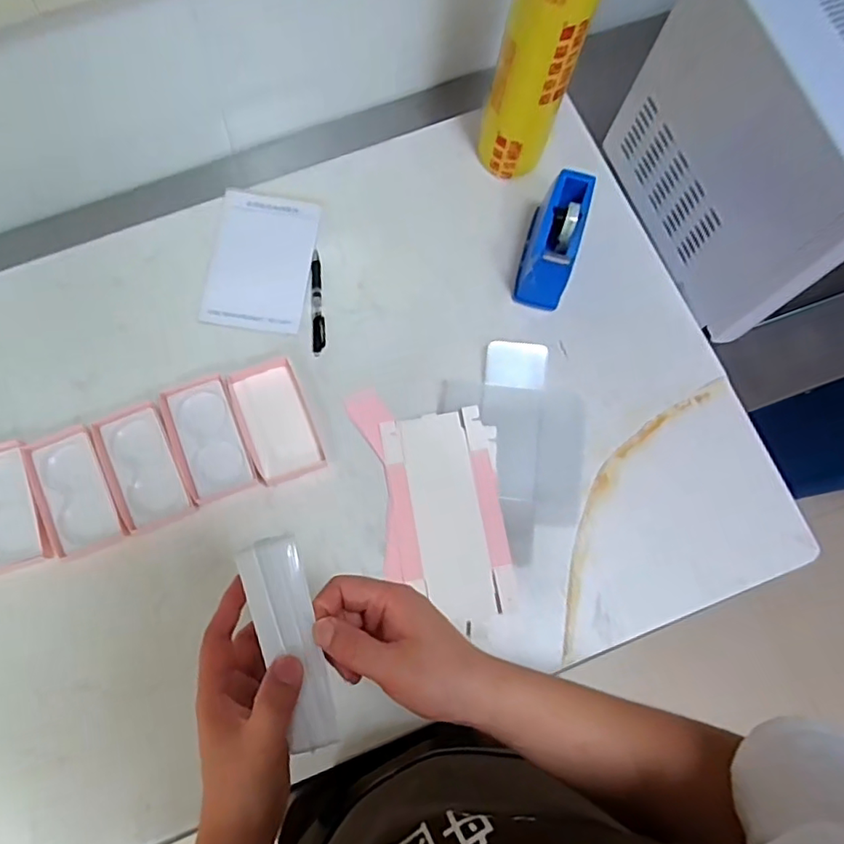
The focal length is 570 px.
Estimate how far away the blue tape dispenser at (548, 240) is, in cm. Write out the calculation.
Edge pixels: (576, 170), (533, 308)
Actual span: about 17.8 cm
Span in the image = sqrt((576 - 533)^2 + (308 - 170)^2) = 145 px
Depth = focal length * actual span / span in the image = 570 * 17.8 / 145 = 70.0 cm
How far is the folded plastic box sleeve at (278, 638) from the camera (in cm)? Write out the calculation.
Edge pixels: (264, 539), (322, 748)
Actual span: about 13.7 cm
Span in the image = sqrt((322 - 264)^2 + (748 - 539)^2) = 217 px
Depth = focal length * actual span / span in the image = 570 * 13.7 / 217 = 36.0 cm
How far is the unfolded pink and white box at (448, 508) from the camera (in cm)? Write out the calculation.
Edge pixels: (428, 415), (468, 638)
Actual span: about 26.6 cm
Span in the image = sqrt((468 - 428)^2 + (638 - 415)^2) = 227 px
Depth = focal length * actual span / span in the image = 570 * 26.6 / 227 = 66.8 cm
